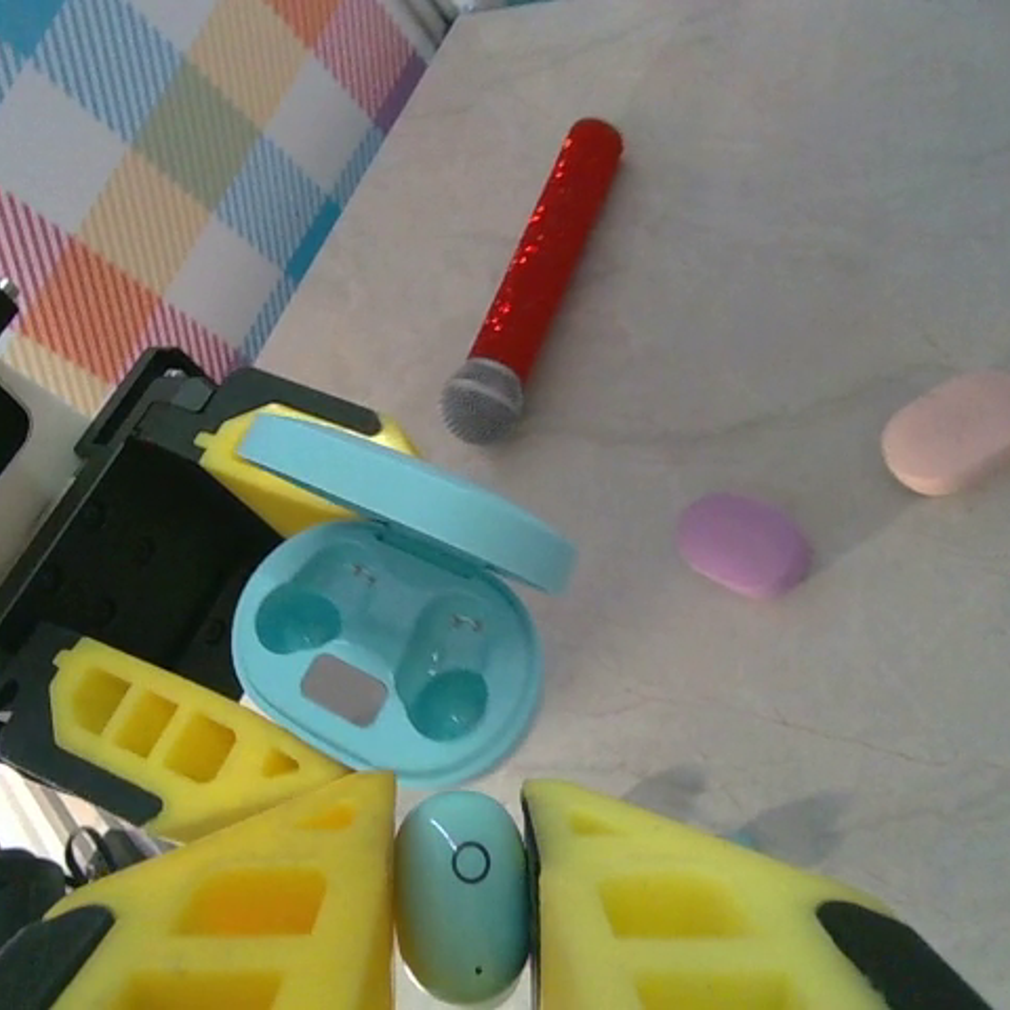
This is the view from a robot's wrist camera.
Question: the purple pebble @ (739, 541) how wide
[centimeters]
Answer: The purple pebble @ (739, 541) has a width of 4.3cm.

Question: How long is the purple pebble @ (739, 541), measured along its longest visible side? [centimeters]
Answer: Along its longest axis, the purple pebble @ (739, 541) measures 6.0cm.

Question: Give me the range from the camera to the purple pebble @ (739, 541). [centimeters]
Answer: From the viewpoint of this photo, the purple pebble @ (739, 541) is 37.9cm away.

